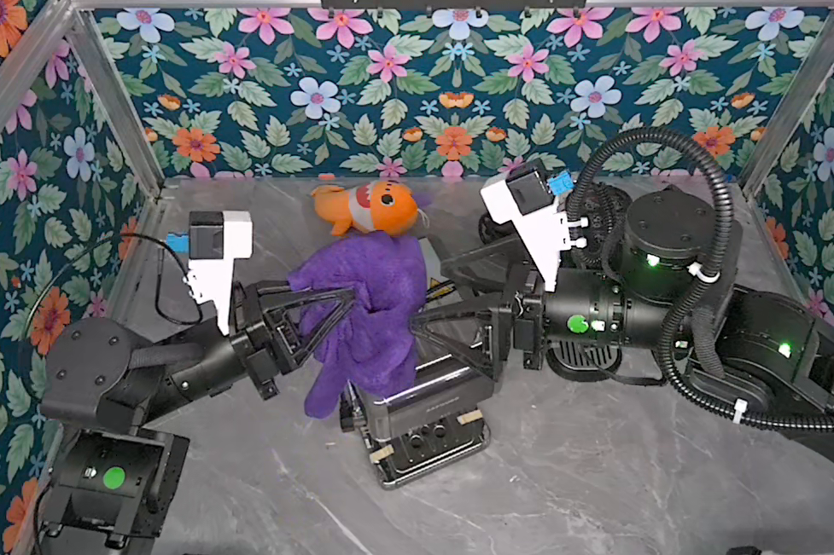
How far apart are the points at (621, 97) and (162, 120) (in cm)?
83.9
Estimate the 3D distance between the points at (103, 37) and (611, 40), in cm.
83.3
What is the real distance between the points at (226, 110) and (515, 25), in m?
0.531
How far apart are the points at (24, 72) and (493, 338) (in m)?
0.781
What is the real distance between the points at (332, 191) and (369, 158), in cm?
10.5
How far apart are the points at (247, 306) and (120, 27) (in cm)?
73.6
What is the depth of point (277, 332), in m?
0.499
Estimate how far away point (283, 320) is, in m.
0.499
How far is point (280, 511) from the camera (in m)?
0.844
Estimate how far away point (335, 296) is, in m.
0.519
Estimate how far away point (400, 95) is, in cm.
111.3
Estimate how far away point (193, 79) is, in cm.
108.8
